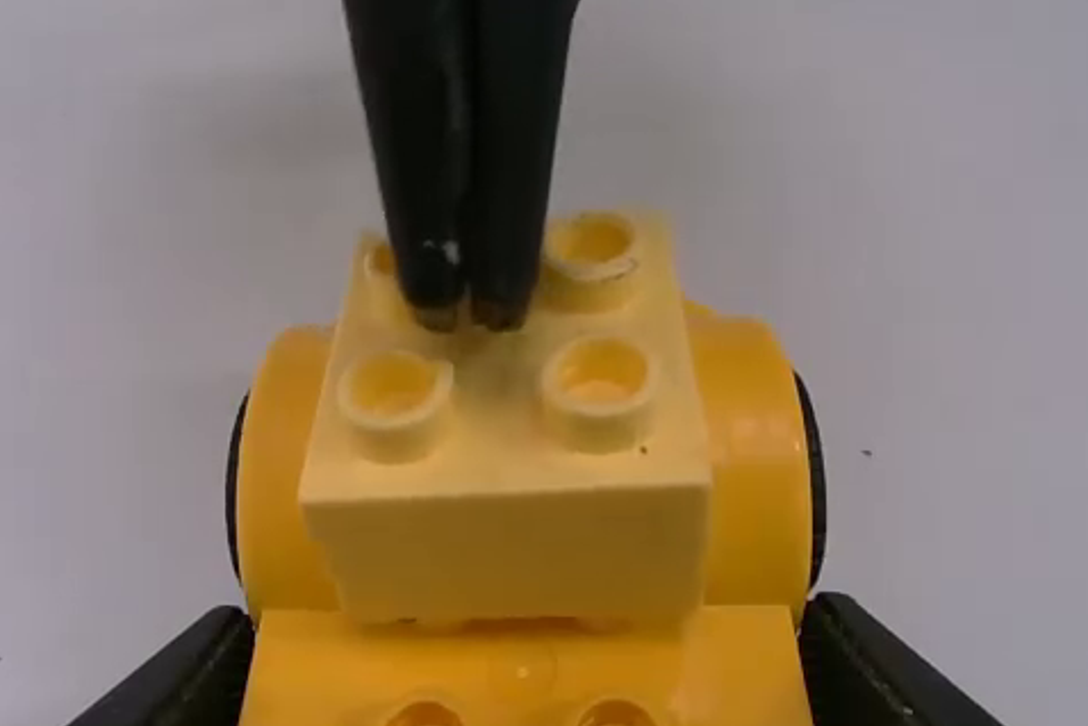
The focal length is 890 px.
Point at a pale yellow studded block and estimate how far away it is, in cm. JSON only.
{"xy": [515, 540], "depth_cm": 7.3}
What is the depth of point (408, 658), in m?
0.082
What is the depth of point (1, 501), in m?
0.120
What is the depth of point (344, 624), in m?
0.084
